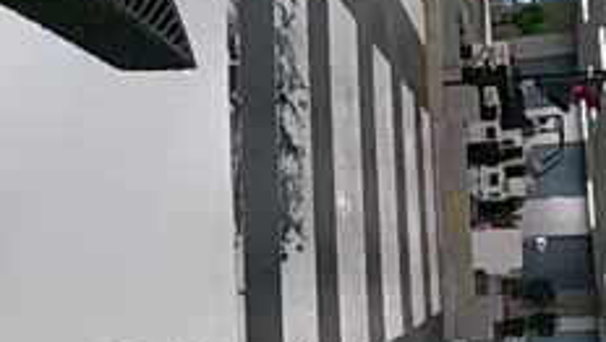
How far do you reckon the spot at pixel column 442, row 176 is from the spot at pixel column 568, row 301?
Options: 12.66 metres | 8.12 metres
8.12 metres
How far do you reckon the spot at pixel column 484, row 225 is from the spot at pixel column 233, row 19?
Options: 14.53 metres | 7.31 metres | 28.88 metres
7.31 metres
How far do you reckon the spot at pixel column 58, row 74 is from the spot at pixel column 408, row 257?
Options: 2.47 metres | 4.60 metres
4.60 metres
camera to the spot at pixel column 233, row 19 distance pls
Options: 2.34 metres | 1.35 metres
2.34 metres
